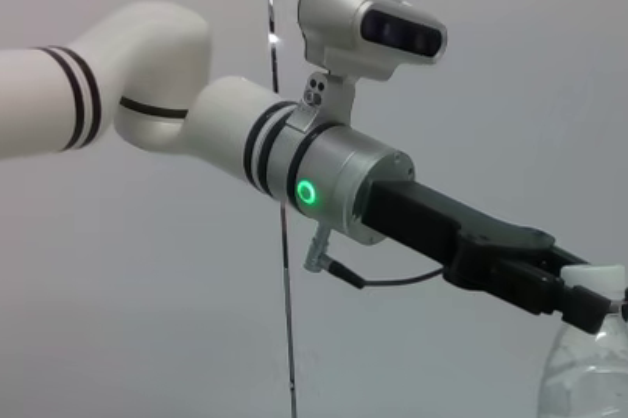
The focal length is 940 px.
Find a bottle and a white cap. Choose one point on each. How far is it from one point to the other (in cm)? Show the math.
Bottle: at (597, 415), depth ≈ 47.1 cm
White cap: at (606, 281), depth ≈ 48.2 cm
Offset in the image plane ≈ 6.8 cm
Depth offset = 48.2 − 47.1 = 1.1 cm
Straight-line distance = √(offset in the image plane² + depth offset²) = √(6.8² + 1.1²) = 6.9 cm
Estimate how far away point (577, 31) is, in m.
0.881
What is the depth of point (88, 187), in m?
0.815
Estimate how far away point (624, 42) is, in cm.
89.0
